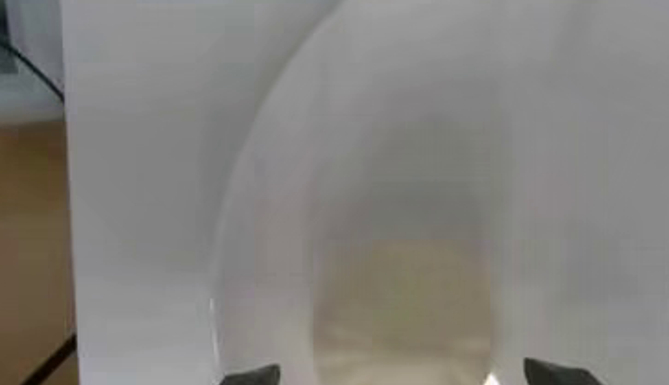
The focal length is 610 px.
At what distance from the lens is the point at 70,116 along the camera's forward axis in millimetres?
275

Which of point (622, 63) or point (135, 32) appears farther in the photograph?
point (135, 32)

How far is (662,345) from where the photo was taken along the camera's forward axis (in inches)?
10.05

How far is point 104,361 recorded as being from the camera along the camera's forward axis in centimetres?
27.5

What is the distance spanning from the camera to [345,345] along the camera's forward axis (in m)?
0.262

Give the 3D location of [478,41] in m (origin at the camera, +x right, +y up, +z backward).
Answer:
(0.058, 0.061, -0.247)

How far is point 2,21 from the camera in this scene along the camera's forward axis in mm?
845

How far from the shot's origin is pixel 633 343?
256 mm

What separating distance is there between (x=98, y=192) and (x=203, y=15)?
0.089 meters

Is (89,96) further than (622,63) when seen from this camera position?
Yes

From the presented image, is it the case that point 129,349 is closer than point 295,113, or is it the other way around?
point 295,113

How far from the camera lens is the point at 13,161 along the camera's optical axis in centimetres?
102.3

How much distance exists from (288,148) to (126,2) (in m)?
0.098

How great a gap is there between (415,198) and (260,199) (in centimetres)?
6.5

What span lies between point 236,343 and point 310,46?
0.406 feet

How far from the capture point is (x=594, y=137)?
0.252 m

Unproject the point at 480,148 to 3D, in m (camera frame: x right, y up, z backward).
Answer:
(0.062, 0.018, -0.255)

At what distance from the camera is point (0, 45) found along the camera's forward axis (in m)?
0.806

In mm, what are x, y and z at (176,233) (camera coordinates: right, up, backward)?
(-69, -18, -272)

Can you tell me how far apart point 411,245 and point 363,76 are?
74 millimetres

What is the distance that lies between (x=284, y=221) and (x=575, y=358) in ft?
0.465
